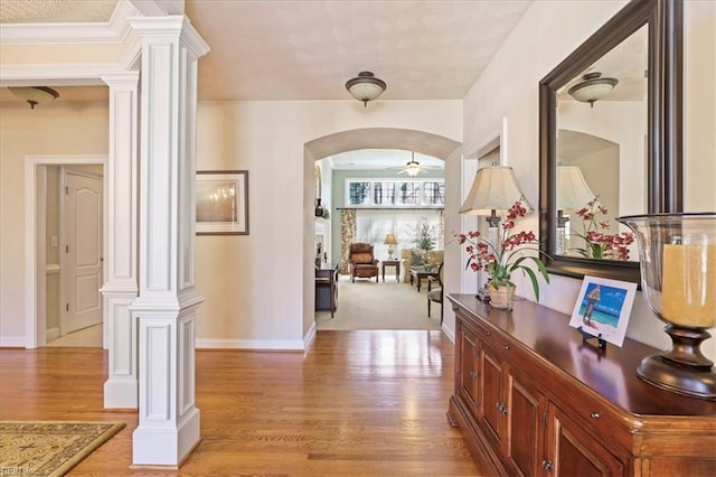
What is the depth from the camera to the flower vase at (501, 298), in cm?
198.0
